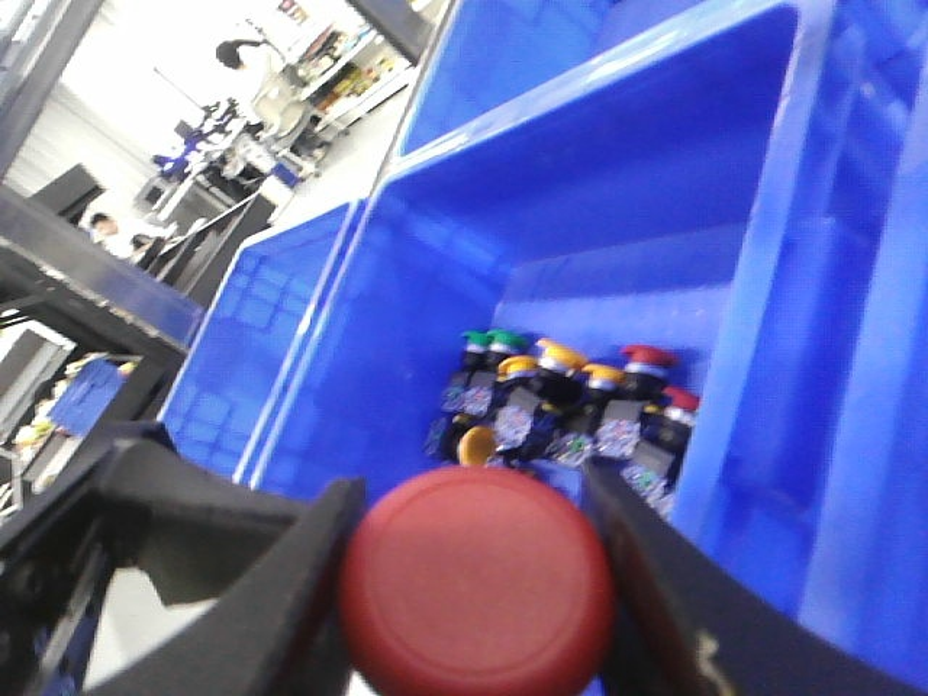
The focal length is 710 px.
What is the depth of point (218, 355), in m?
0.997
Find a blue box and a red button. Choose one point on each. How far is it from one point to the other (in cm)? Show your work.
Blue box: at (434, 261), depth: about 66.2 cm
Red button: at (477, 583), depth: about 9.4 cm
Offset across the image: about 10.1 cm
Depth offset = 66.2 - 9.4 = 56.8 cm
Straight-line distance = sqrt(offset across the image^2 + depth offset^2) = sqrt(10.1^2 + 56.8^2) = 57.7 cm
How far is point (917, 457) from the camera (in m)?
0.201
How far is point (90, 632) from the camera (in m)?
0.179
